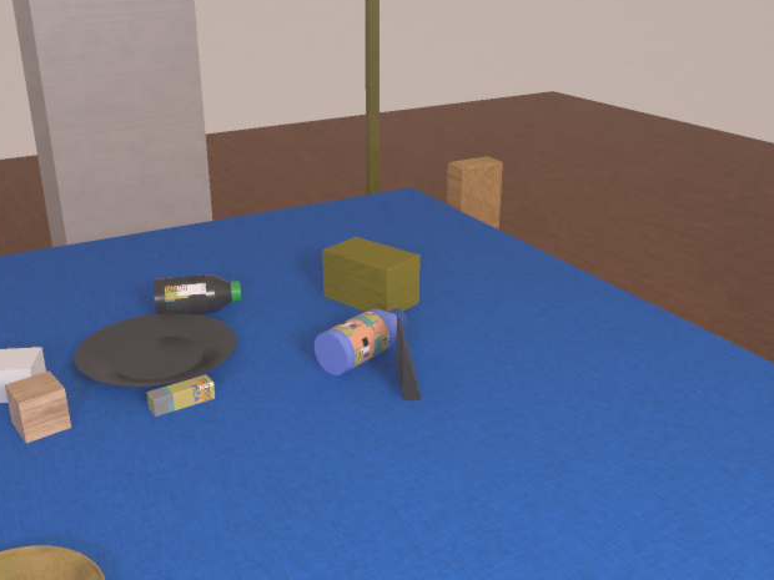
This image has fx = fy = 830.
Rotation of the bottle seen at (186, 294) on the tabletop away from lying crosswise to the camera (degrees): 13
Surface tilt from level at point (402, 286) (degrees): 90
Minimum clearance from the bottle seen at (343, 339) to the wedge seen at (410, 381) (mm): 19
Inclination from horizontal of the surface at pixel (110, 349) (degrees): 20
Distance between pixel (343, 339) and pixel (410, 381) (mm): 100
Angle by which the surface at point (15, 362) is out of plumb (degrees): 90
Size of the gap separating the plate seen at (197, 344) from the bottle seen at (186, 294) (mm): 8
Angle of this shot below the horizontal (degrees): 24
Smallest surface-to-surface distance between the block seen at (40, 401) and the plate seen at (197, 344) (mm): 50
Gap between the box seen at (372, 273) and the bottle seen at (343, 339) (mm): 46
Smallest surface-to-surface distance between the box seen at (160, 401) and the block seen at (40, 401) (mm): 88
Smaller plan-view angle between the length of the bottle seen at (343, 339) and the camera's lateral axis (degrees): 50
